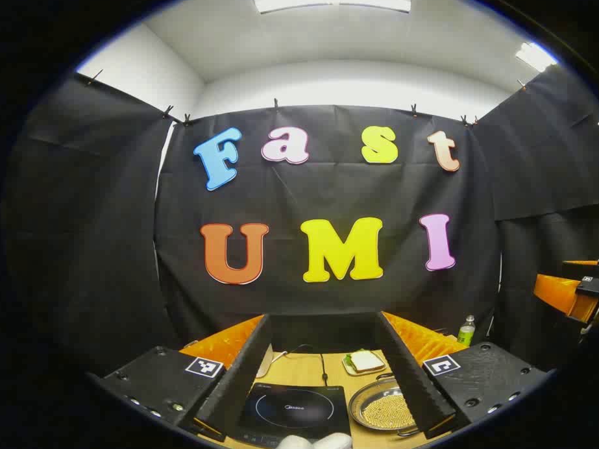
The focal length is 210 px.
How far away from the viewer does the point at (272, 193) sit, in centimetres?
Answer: Approximately 95 centimetres.
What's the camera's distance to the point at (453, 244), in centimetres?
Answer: Approximately 81 centimetres.
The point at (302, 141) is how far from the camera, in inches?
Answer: Approximately 38 inches.
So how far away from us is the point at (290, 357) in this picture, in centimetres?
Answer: Approximately 71 centimetres.
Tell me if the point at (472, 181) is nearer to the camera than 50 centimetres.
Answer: No.
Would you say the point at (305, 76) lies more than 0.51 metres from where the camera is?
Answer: Yes.
